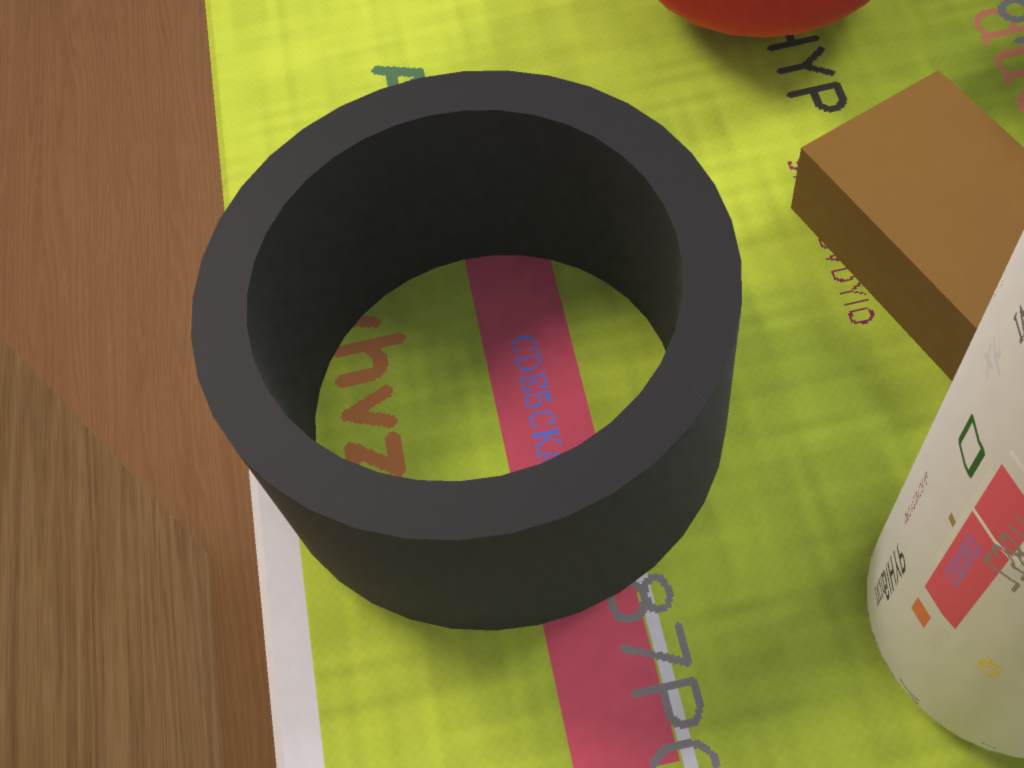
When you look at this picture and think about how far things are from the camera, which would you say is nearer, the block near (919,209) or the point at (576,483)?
The point at (576,483)

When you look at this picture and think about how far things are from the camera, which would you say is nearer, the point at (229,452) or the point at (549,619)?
The point at (549,619)

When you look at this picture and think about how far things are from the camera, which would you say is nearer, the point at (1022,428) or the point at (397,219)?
The point at (1022,428)

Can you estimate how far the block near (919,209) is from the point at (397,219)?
About 10.5 cm

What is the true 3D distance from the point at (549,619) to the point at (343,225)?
About 8.7 cm

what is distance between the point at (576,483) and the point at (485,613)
About 4.3 cm

